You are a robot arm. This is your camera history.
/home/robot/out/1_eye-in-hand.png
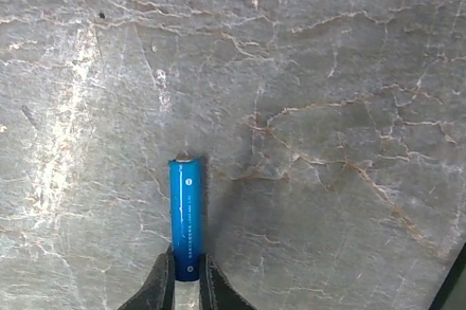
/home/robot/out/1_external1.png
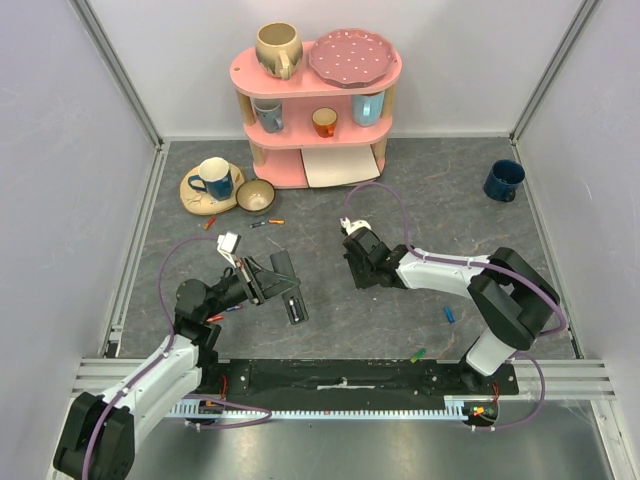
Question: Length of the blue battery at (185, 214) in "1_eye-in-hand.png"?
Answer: 4.2 cm

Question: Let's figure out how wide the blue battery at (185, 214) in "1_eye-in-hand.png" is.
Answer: 1.1 cm

